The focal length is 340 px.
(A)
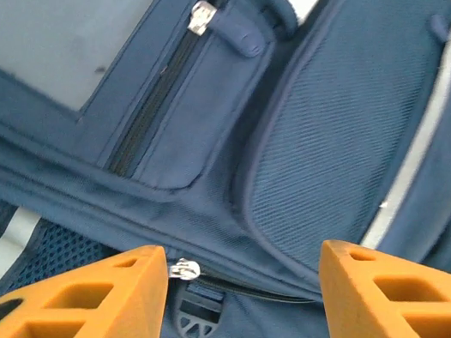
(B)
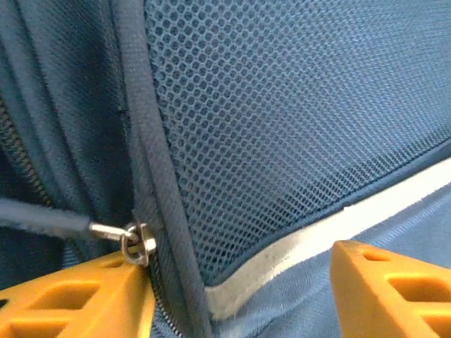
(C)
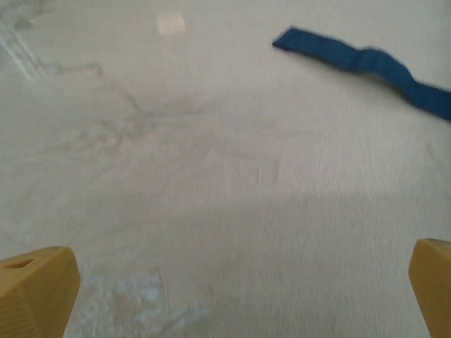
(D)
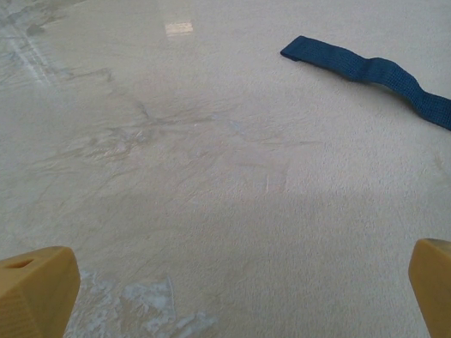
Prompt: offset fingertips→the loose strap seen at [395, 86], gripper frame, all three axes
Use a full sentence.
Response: From the current fingertip position, the loose strap seen at [395, 86] is reached by moving 3.7 in right, 0.4 in up and 5.0 in forward.

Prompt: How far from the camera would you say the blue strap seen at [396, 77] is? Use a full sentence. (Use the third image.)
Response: The depth of the blue strap seen at [396, 77] is 7.9 in.

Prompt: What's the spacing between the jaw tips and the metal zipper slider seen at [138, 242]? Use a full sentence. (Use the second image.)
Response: The distance from the fingertips to the metal zipper slider seen at [138, 242] is 1.2 in.

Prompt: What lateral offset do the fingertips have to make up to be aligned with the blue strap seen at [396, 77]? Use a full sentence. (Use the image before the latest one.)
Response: To line the gripper up with the blue strap seen at [396, 77], it needs to move 3.7 in right.

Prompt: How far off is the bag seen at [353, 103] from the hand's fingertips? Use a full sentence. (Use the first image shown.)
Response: From the fingertips, the distance to the bag seen at [353, 103] comes to 5.6 in.

